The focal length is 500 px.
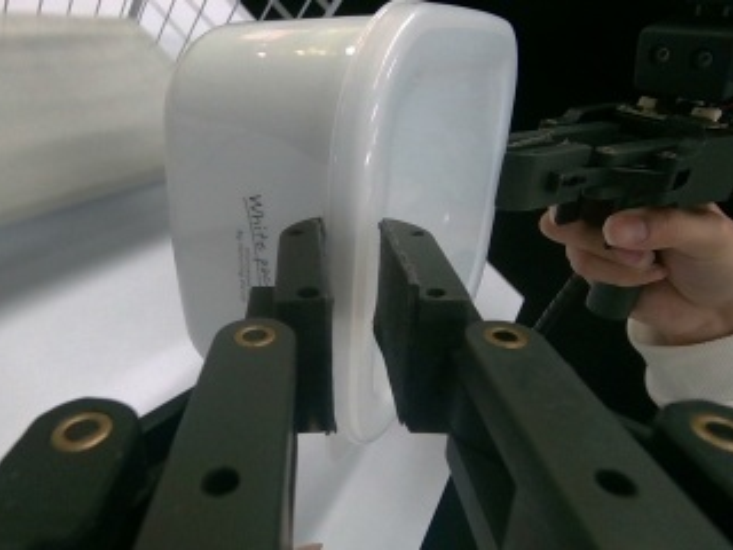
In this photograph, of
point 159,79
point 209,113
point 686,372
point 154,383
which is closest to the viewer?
point 209,113

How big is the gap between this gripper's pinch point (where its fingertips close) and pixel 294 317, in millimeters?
33

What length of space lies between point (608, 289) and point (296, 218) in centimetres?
20.3

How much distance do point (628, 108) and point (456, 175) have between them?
120mm

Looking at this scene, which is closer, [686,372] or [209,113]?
[209,113]

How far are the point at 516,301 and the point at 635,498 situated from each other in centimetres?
53.2

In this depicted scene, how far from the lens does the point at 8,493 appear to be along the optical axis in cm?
4.6

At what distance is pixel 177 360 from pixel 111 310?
4.6 centimetres

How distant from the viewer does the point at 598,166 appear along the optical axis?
20.7 cm

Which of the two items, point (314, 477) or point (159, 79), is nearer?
point (314, 477)

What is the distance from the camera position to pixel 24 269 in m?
0.242

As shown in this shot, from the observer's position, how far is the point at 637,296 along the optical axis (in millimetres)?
276

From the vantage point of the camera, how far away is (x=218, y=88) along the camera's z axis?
13.7 cm

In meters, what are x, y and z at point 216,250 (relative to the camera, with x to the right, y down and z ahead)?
(-0.049, -0.008, 0.159)

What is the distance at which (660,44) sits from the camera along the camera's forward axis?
23.3 centimetres

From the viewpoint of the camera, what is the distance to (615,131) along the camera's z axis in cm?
24.7

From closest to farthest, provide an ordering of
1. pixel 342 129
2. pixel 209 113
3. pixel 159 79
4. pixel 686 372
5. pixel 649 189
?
1. pixel 342 129
2. pixel 209 113
3. pixel 649 189
4. pixel 686 372
5. pixel 159 79

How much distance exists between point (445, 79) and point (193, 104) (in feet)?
0.258

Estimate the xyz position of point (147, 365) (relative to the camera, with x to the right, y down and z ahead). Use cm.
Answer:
(-11.8, 4.9, 25.7)

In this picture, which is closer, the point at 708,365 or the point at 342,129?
the point at 342,129

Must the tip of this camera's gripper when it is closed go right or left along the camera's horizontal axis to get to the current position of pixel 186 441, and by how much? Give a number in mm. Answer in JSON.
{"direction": "left", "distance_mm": 19}

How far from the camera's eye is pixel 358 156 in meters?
0.108

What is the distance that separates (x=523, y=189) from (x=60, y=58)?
32.2 centimetres

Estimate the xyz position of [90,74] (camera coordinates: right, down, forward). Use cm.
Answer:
(-19.7, -14.3, 33.5)

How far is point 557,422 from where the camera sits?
6.0cm

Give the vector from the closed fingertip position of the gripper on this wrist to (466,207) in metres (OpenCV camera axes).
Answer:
(0.039, -0.028, 0.086)

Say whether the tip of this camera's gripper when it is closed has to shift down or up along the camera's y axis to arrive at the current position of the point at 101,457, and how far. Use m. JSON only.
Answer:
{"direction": "down", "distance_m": 0.018}
